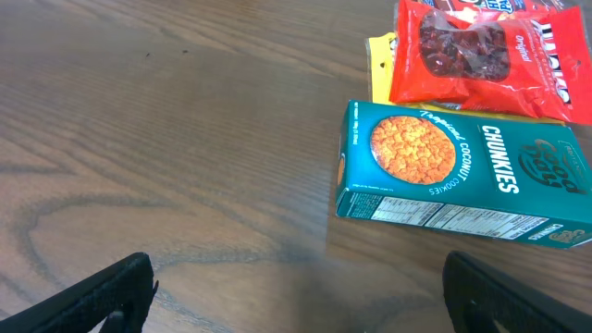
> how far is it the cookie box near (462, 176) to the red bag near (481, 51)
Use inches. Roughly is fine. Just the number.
5
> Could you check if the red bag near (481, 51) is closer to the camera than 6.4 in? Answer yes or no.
no
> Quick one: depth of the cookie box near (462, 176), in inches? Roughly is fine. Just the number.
7
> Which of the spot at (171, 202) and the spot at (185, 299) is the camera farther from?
spot at (171, 202)
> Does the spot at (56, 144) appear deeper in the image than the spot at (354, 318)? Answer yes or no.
yes
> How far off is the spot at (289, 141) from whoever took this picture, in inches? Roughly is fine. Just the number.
10
